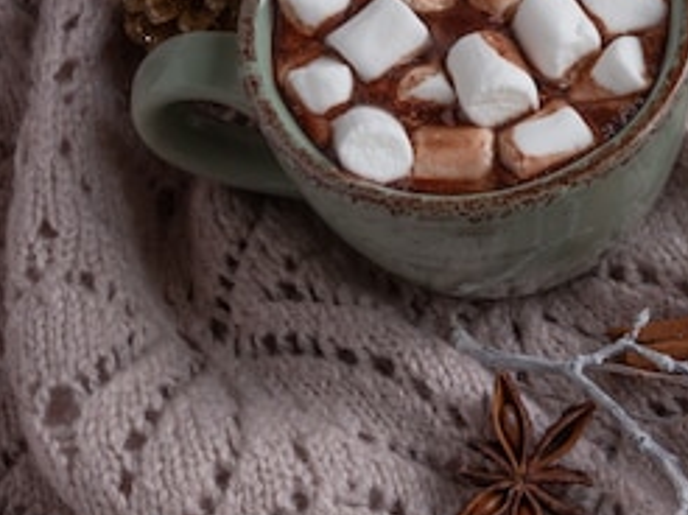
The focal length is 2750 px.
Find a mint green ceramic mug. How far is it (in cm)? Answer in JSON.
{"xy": [406, 225], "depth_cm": 56.4}
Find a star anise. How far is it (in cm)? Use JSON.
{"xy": [521, 474], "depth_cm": 59.1}
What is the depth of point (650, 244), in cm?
62.0
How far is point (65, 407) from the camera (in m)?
0.593
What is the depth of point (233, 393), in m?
0.607
